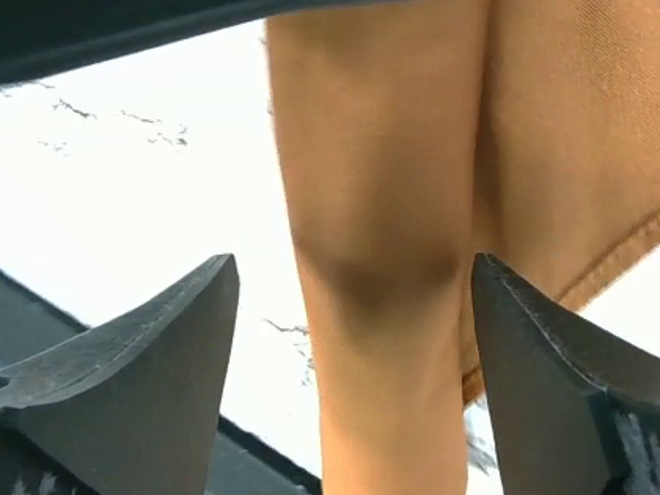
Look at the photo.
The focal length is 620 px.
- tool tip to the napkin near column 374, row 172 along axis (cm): 1.6
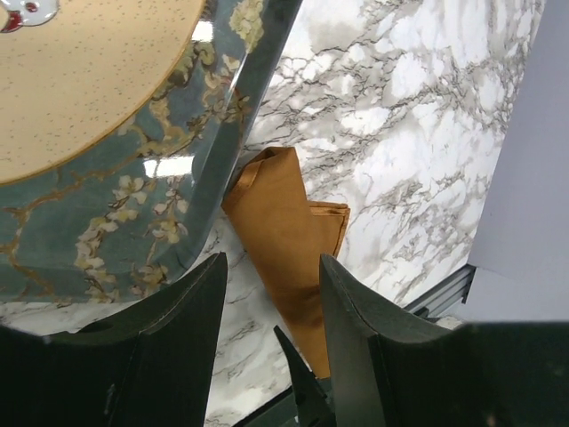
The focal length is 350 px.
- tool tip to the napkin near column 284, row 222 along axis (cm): 7.3
